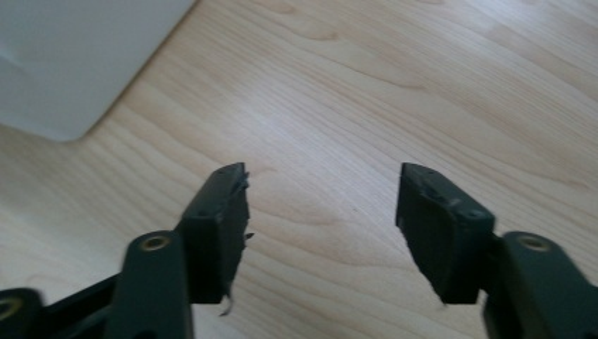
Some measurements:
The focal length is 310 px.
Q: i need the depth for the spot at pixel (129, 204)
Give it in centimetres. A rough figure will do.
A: 18 centimetres
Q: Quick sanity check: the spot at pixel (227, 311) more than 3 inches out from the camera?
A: Yes
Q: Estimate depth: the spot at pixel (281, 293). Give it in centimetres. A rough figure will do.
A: 17 centimetres
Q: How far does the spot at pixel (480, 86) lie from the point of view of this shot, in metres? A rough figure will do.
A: 0.19 metres
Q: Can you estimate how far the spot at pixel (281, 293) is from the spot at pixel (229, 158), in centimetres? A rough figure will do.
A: 8 centimetres
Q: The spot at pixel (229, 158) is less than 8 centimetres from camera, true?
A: No
